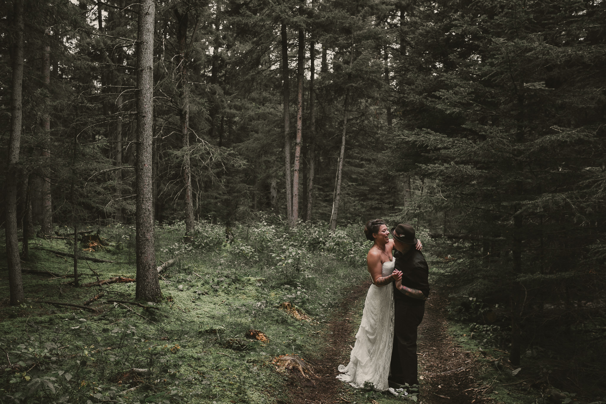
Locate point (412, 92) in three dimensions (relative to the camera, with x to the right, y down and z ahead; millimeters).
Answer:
(3310, -3306, 10352)

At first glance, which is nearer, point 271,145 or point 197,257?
point 197,257

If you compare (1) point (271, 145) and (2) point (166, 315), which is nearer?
(2) point (166, 315)

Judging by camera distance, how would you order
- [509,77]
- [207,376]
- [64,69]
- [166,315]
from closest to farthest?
[207,376] < [509,77] < [166,315] < [64,69]

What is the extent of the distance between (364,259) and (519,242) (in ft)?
31.1

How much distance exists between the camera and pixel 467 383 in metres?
5.29

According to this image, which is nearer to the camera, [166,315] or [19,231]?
[166,315]

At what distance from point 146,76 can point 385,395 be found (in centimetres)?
726

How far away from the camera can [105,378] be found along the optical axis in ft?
13.0

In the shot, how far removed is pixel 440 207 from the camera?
5.98 meters

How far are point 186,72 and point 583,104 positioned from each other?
37.3 ft

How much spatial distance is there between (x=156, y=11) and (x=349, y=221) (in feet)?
53.8

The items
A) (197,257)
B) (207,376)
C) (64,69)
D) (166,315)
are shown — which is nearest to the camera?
(207,376)

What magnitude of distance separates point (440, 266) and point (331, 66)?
17.0 m

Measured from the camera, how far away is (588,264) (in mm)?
4695

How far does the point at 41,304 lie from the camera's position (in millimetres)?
6434

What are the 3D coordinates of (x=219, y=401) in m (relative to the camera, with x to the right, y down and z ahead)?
(-0.98, 2.34, 4.04)

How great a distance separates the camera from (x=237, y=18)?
1688 centimetres

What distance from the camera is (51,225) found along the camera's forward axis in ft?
31.9

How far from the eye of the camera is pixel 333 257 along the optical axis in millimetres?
14680

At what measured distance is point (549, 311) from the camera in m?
5.27

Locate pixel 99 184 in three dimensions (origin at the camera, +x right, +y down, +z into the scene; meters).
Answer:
(-5.30, -0.46, 8.91)

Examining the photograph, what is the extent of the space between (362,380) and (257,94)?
70.3 feet
